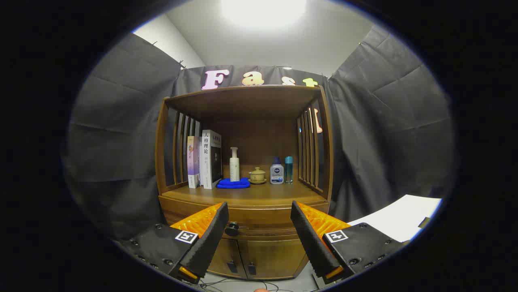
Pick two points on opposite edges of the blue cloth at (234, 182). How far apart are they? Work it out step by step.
Real span ≈ 13.2 cm
Endpoints: (217, 184), (249, 182)
Apparent span = sqrt((249 - 217)^2 + (184 - 182)^2) = 32 px
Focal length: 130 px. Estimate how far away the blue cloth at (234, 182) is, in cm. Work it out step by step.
Depth = focal length * real span / apparent span = 130 * 13.2 / 32 = 53.6 cm
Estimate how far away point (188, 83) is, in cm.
114.2
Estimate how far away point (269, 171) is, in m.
0.683
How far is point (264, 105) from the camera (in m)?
0.504
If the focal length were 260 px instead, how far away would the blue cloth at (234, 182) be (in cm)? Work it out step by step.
Depth = focal length * real span / apparent span = 260 * 13.2 / 32 = 107.2 cm
